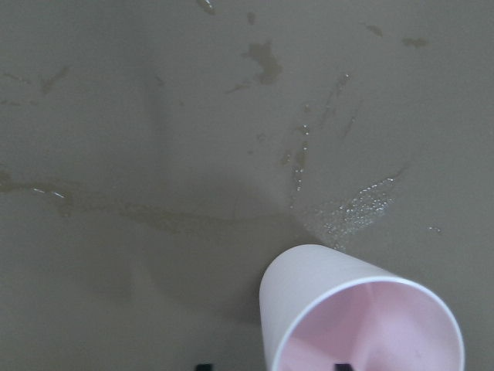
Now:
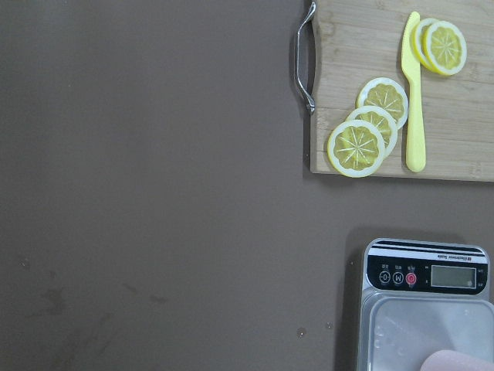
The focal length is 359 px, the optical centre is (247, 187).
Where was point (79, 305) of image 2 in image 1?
[301, 64]
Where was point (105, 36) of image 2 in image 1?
out of view
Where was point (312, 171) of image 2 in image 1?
out of view
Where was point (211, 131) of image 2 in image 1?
out of view
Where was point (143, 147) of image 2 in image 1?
out of view
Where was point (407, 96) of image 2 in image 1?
out of view
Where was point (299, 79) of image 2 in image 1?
out of view
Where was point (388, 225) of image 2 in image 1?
out of view
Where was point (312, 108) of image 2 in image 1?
out of view
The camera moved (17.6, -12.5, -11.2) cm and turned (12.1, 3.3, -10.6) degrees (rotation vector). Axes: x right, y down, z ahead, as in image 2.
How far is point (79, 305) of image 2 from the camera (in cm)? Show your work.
Match in image 1: (301, 64)
Lens distortion: small
With the camera's turn undone = (301, 64) rotated by (-12.1, -3.3, 10.6) degrees = (292, 154)
Shift in x = 292 - 79 = 213 px
Pixels from centre = 292 - 247 = 45 px
Depth = (focal length * move right - pixels from centre * move ahead) / shift = (359 * 17.6 - 45 * (-11.2)) / 213 = (6318.4 - (-504)) / 213 = 6822.4 / 213 = 32.0 cm
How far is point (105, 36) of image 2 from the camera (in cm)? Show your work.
Match in image 1: out of view, so can't triangulate
Depth ~ 33.9 cm
